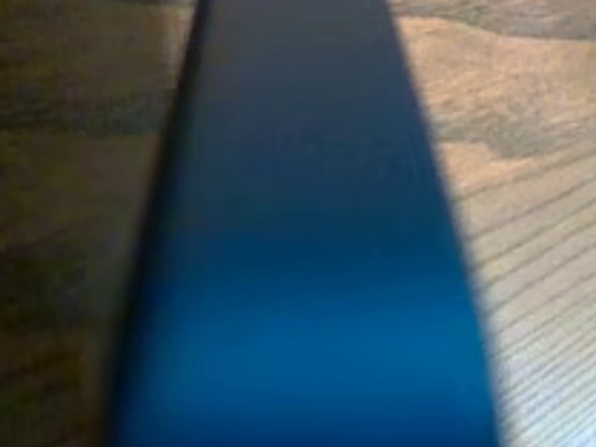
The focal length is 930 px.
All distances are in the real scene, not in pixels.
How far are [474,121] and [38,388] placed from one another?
83mm

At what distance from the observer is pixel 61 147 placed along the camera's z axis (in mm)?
92

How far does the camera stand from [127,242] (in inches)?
4.00

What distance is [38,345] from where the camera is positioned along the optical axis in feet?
0.315

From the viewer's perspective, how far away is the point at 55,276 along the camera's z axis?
0.095 meters

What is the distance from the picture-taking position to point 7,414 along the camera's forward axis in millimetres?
95

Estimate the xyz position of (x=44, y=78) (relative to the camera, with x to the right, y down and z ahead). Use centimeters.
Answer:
(-2.4, -1.4, 8.9)

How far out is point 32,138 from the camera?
90mm

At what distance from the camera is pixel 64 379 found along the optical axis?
0.099 m

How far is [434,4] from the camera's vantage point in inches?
5.25

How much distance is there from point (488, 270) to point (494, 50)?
3.9 cm

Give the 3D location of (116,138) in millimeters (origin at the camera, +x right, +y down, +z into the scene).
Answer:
(-19, -9, 97)

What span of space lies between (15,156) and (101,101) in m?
0.011

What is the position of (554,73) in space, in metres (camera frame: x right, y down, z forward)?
(0.044, -0.026, 0.165)

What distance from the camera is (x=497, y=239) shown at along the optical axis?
0.164 m
